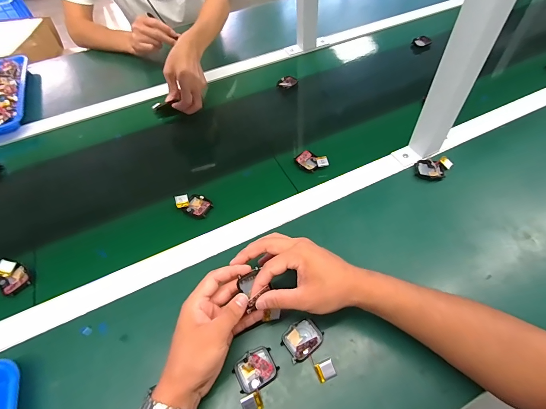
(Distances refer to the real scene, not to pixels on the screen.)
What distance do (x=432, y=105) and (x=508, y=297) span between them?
0.290 meters

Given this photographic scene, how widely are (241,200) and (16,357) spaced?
1.096 feet

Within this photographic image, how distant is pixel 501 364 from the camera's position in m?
0.293

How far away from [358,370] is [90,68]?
34.02 inches

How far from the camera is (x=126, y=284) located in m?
0.452

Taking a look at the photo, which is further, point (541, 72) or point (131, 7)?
point (131, 7)

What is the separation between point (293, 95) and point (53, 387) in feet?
2.019

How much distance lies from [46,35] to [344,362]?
2.385 metres

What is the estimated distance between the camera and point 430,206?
1.547 feet

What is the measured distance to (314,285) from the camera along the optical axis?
33.0 centimetres

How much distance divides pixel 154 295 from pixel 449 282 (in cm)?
40.9

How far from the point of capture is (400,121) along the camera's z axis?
2.062 ft

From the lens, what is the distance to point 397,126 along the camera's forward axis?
2.083ft

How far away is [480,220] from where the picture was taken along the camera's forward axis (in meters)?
0.449

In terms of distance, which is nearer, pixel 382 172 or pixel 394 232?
pixel 394 232

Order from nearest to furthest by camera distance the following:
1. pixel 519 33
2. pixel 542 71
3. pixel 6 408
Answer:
1. pixel 6 408
2. pixel 542 71
3. pixel 519 33

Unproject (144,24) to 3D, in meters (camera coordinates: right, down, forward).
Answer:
(-0.290, -0.408, 0.679)

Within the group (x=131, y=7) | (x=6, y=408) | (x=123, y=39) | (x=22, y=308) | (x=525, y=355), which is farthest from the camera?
(x=131, y=7)

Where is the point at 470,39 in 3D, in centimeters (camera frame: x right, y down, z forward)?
(24.6, -20.5, 35.7)

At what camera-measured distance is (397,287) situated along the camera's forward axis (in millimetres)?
330

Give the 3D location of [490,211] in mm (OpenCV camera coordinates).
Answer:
(335, 10, 454)

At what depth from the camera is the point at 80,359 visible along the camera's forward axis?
38.2 cm

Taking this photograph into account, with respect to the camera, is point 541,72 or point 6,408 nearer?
point 6,408
